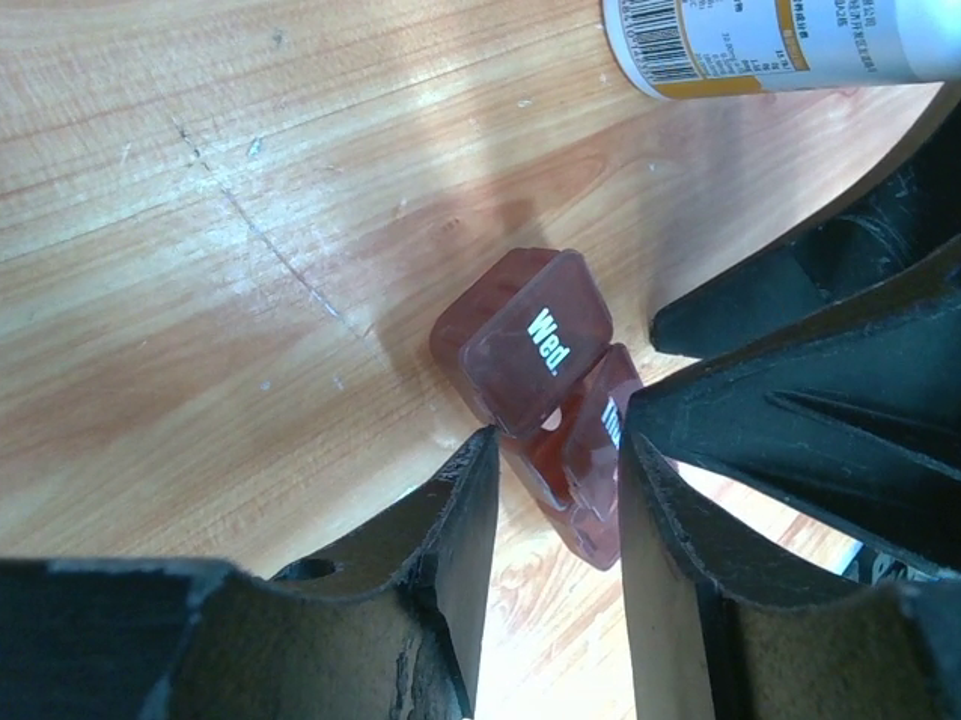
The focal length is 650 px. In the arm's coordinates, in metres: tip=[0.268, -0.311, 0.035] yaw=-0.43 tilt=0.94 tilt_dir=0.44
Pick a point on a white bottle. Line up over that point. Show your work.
White bottle: pixel (701, 48)
Going straight down, the gripper lands at: (546, 439)
Error right in the image ≈ 0.041 m
Error up in the image ≈ 0.090 m
Image right, in the arm's axes = (cos(yaw), sin(yaw)) = (cos(-0.43), sin(-0.43)) = (0.909, -0.417)
Image up, in the arm's axes = (-sin(yaw), cos(yaw)) = (0.417, 0.909)
Move = error right × image right + error up × image up = 0.041 × (0.909, -0.417) + 0.090 × (0.417, 0.909) = (0.075, 0.065) m
Target = tip + move = (0.268, -0.311) + (0.075, 0.065) = (0.343, -0.246) m
Length of the move = √(0.075² + 0.065²) = 0.099 m
Lined up before the move (within 0.02 m)? 0.099 ≥ 0.02, so no
